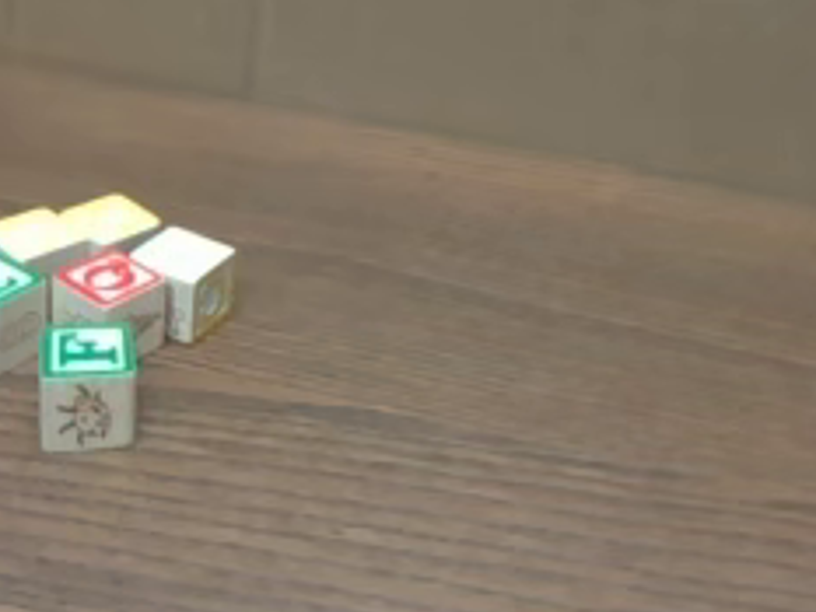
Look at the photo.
What's the z-distance of the green-topped cube at column 89, row 375 from the camera (inches)? Answer in a sentence.
Along the camera's viewing axis, the green-topped cube at column 89, row 375 is 14.6 in out.
What's the z-distance of the pale yellow block at column 110, row 218 from the camera (inches)? Answer in a sentence.
Along the camera's viewing axis, the pale yellow block at column 110, row 218 is 18.2 in out.
gripper aperture needed for the green-topped cube at column 89, row 375 (inches)? Answer in a sentence.
The width of the green-topped cube at column 89, row 375 is 1.2 in.
Please compute the straight-line distance between the green-topped cube at column 89, row 375 and the pale yellow block at column 110, row 218. Measure in inches. Answer in a sentence.
Measured point to point, the green-topped cube at column 89, row 375 and the pale yellow block at column 110, row 218 are 4.1 in apart.
